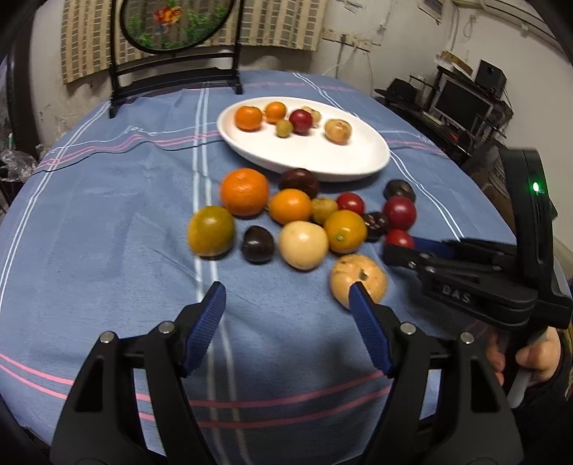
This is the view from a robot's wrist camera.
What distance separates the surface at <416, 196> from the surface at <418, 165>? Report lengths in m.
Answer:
Just about 0.130 m.
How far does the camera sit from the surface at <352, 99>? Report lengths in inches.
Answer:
Depth: 20.3 in.
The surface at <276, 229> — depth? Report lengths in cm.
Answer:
That's 20.1 cm.
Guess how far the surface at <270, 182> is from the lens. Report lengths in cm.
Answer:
Somewhere near 24.5 cm.
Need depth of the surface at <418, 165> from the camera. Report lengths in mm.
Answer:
Depth: 335 mm.
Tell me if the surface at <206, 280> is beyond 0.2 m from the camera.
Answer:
No.
